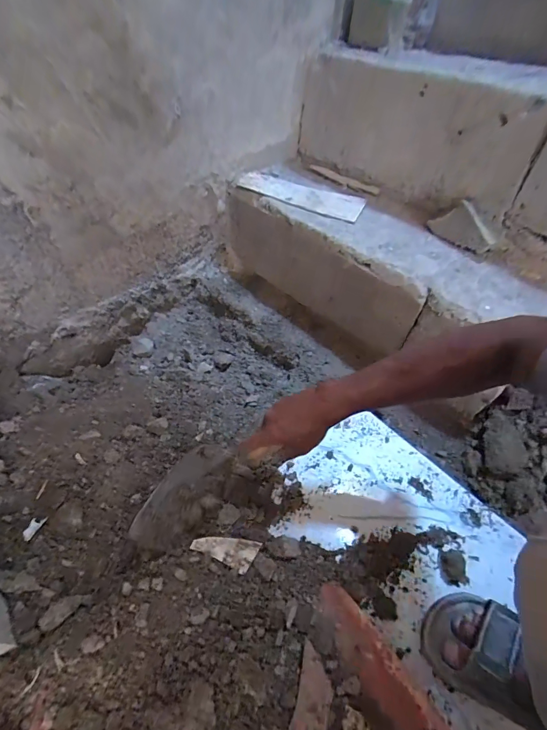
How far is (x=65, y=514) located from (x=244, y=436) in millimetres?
331

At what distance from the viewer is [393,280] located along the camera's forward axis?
700mm

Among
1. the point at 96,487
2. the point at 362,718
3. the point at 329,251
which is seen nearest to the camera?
the point at 362,718

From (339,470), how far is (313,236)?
0.502m

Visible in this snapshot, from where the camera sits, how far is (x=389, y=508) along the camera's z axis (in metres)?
0.573

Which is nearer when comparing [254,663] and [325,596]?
[254,663]

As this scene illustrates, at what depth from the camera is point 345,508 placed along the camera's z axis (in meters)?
0.570

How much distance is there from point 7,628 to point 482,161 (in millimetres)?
1159

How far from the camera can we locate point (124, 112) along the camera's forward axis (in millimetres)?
667

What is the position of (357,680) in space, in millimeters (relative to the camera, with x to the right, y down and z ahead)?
(99, 374, 415)

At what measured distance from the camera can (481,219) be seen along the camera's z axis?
758 mm

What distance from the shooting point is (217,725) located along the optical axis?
1.156ft

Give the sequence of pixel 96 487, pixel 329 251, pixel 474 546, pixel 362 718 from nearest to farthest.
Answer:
pixel 362 718, pixel 474 546, pixel 96 487, pixel 329 251

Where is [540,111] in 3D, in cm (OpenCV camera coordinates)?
(50.5, -48.0, 66.1)

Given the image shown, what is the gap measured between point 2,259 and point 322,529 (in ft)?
2.489

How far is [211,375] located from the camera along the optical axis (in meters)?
0.844

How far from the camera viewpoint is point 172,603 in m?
0.456

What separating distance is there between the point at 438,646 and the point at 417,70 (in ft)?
3.501

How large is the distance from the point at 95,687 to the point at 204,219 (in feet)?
3.029

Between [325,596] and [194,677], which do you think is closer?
[194,677]

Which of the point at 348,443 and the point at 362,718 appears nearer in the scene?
the point at 362,718

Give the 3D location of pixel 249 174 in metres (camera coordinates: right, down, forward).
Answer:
(-0.065, -0.505, 0.931)

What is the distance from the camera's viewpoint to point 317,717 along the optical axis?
0.373 m
